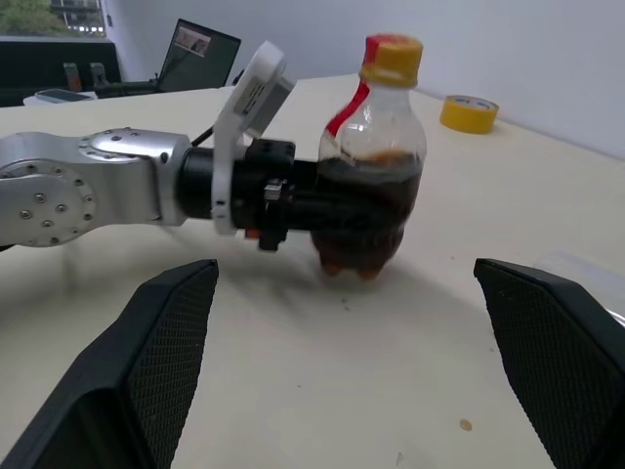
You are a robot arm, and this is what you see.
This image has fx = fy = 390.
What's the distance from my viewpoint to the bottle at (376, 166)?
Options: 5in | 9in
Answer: 9in
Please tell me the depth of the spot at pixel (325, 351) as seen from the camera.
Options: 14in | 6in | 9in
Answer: 9in
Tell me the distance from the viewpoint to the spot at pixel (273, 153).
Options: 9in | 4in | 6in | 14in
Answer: 9in
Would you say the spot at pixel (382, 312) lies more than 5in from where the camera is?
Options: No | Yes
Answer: Yes
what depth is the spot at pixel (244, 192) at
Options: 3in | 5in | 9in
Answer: 9in
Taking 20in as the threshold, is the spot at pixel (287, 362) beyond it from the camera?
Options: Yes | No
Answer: No
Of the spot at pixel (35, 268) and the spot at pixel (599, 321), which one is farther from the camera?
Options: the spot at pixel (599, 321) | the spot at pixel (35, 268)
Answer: the spot at pixel (35, 268)
